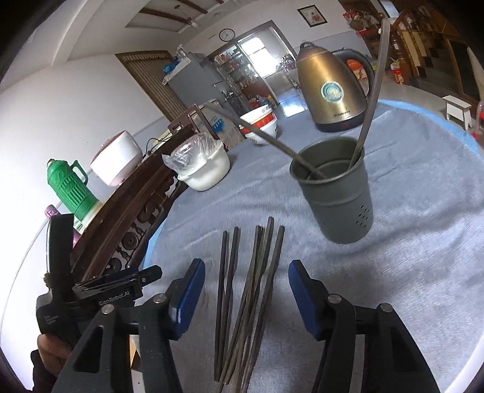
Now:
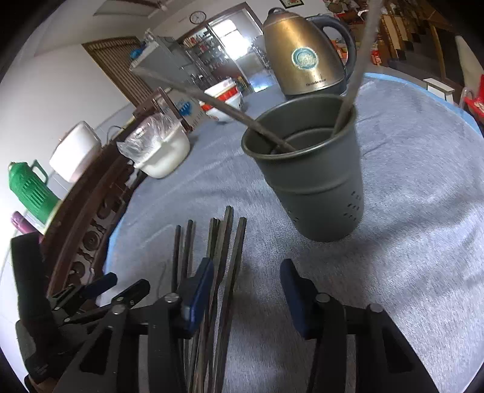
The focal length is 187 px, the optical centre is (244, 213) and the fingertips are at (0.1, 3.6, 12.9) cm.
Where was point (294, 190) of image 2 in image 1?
[323, 204]
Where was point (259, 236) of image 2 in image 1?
[295, 240]
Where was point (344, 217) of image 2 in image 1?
[356, 224]
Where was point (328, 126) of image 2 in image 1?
[347, 159]
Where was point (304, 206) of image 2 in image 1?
[329, 215]
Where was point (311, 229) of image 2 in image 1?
[333, 233]
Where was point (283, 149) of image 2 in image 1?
[316, 175]
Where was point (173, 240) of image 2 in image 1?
[221, 243]
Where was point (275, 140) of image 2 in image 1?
[311, 168]
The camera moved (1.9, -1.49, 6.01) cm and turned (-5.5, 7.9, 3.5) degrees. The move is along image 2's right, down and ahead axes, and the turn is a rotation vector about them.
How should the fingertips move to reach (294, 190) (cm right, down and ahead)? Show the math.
Same point in image 1: (323, 204)
Lens distortion: small
With the camera's turn undone = (323, 204) rotated by (5.5, -7.9, -3.5) degrees = (294, 183)
Shift in y = 183 - 190 = -7 px, too small to triangulate
Estimated depth ≈ 11.1 cm
Right of the camera = (x - centre x) · depth / focal length = (294 - 244) · 11.1 / 187 = 3.0 cm
Down from the camera = (y - centre y) · depth / focal length = (190 - 213) · 11.1 / 187 = -1.4 cm
Offset = (right, down, depth) - fingertips = (3.0, -1.4, 11.1) - (0.1, 3.6, 12.9) = (2.9, -5.0, -1.8) cm
Between the fingers? no
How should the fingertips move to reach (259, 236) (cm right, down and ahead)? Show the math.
Same point in image 1: (295, 240)
Lens distortion: small
With the camera's turn undone = (295, 240) rotated by (5.5, -7.9, -3.5) degrees = (269, 219)
Shift in y = 219 - 236 = -17 px
Pixels from centre = 219 - 213 = 6 px
Depth = (focal length · move down - pixels from centre · move ahead) / shift = (187 · (-1.49) - 6 · 6.01) / (-17) = (-278.63 - 36.06) / (-17) = -314.69 / (-17) = 18.5 cm
Right of the camera = (x - centre x) · depth / focal length = (259 - 244) · 18.5 / 187 = 1.5 cm
Down from the camera = (y - centre y) · depth / focal length = (236 - 213) · 18.5 / 187 = 2.3 cm
Offset = (right, down, depth) - fingertips = (1.5, 2.3, 18.5) - (0.1, 3.6, 12.9) = (1.4, -1.3, 5.6) cm
Between the fingers? no
